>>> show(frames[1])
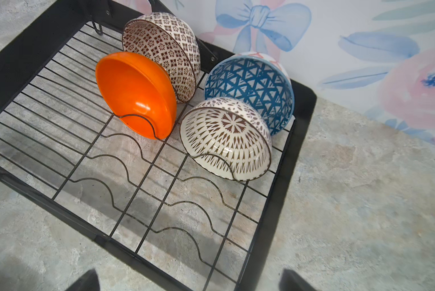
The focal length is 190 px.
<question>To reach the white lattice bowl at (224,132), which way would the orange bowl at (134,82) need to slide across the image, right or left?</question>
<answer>right</answer>
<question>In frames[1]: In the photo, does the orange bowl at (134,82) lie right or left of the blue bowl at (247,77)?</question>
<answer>left</answer>
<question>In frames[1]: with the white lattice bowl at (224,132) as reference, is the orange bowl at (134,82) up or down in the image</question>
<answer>up</answer>
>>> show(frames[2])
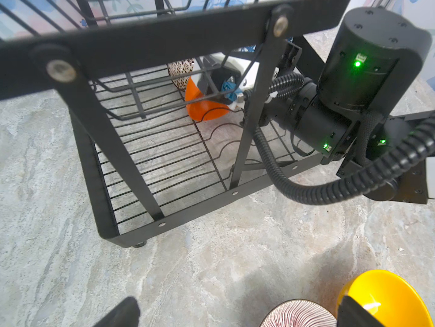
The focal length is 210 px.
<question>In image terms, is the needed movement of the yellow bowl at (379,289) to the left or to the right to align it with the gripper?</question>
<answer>left</answer>
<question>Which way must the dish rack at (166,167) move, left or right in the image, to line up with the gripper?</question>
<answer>right</answer>
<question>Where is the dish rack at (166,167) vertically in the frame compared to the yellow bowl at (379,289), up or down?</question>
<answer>up</answer>
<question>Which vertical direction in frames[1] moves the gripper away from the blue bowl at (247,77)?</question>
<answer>down</answer>
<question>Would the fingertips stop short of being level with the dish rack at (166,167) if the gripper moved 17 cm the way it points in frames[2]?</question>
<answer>yes</answer>
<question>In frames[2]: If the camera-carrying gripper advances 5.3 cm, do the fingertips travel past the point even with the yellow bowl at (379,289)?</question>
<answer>no</answer>
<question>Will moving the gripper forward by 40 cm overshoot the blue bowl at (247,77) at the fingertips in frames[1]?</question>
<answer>yes</answer>
